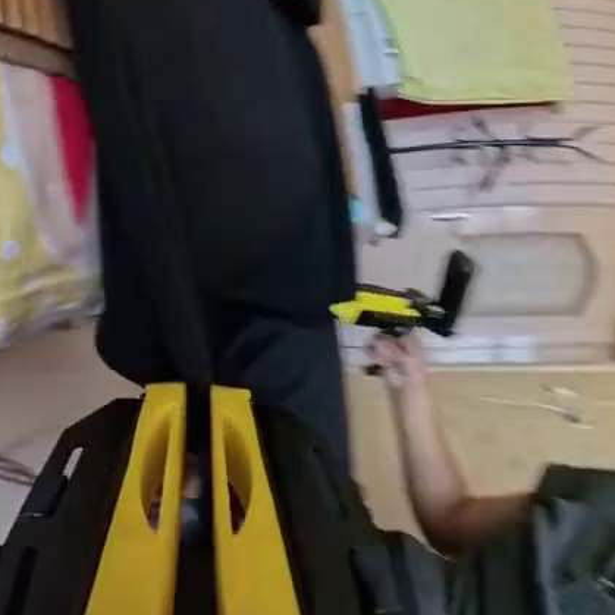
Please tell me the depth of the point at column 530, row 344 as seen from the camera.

311 cm

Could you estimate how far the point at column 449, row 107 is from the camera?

284 cm

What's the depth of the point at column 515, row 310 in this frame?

316 cm

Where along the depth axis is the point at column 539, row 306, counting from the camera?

309 cm

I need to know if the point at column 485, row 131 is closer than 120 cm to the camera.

no

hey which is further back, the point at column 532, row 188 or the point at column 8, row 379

the point at column 532, row 188

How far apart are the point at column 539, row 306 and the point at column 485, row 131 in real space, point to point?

133 cm

